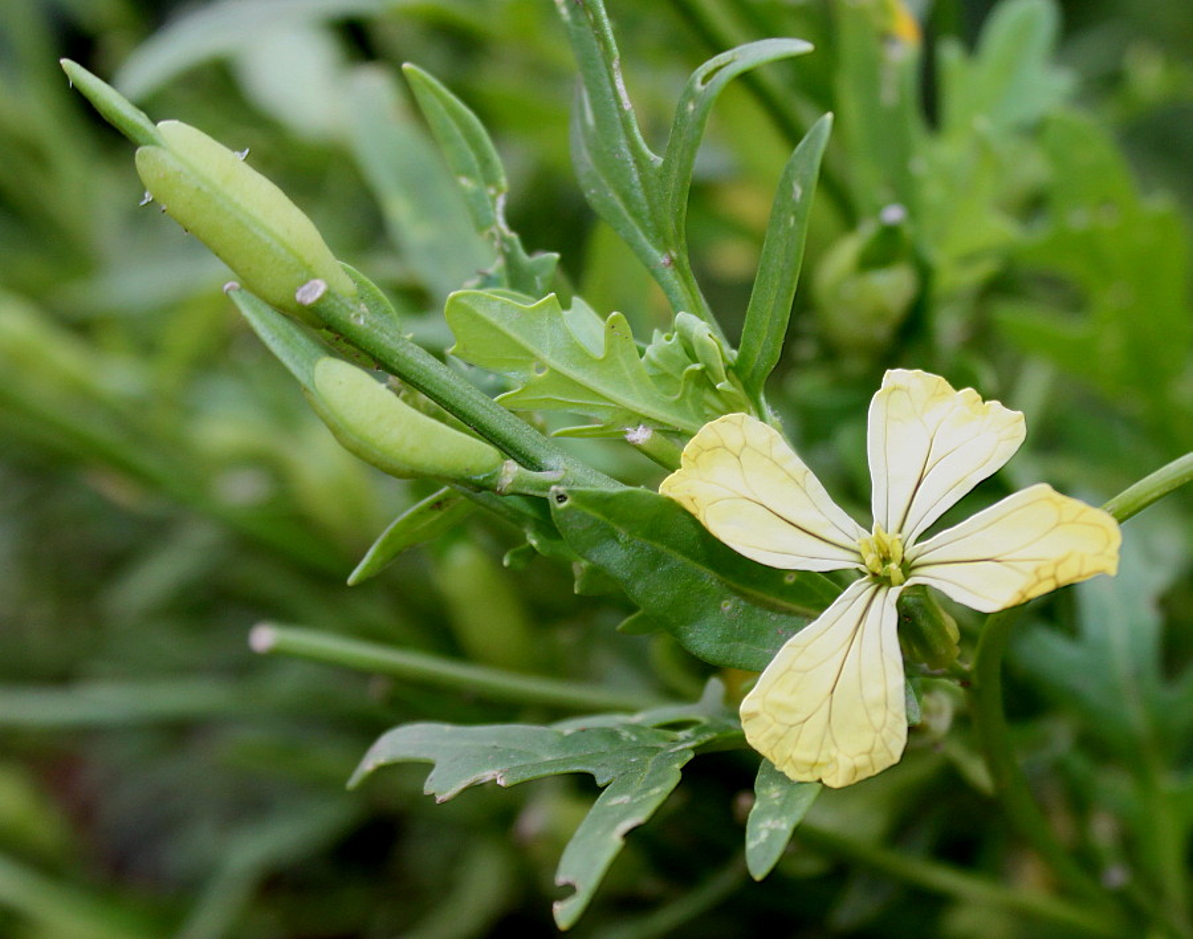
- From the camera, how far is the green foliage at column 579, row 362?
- About 11.4 centimeters from the camera.
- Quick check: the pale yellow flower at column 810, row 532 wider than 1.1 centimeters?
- Yes
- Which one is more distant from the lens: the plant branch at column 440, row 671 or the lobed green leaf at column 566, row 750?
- The plant branch is further.
